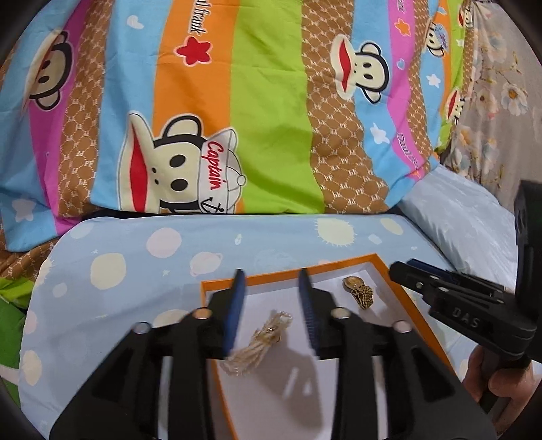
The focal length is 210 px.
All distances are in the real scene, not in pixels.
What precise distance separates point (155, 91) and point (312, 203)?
12.72 inches

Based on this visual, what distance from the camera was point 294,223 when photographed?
298 mm

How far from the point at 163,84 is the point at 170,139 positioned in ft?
0.32

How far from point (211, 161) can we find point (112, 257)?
0.675 feet

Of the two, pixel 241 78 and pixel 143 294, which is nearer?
pixel 143 294

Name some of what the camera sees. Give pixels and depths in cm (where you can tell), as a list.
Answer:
- striped monkey-print quilt (271, 101): 32.3 cm
- orange-rimmed box (400, 291)
- pearl necklace (260, 342)

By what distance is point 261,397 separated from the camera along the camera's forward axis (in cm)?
12.0

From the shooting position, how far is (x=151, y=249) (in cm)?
21.8

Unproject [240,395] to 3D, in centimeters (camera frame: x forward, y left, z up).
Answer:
(11.9, 2.4, -13.8)

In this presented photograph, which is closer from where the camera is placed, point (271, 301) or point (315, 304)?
point (315, 304)

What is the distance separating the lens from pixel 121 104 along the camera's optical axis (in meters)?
0.22

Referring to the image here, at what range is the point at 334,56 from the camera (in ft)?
1.15

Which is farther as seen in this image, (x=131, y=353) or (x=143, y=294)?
(x=143, y=294)

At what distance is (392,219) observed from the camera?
364 mm

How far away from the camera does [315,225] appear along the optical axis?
303 millimetres

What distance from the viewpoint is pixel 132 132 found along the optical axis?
245 millimetres

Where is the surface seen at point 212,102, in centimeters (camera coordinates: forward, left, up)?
(29.1, 9.5, 19.2)

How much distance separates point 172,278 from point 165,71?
0.31 meters
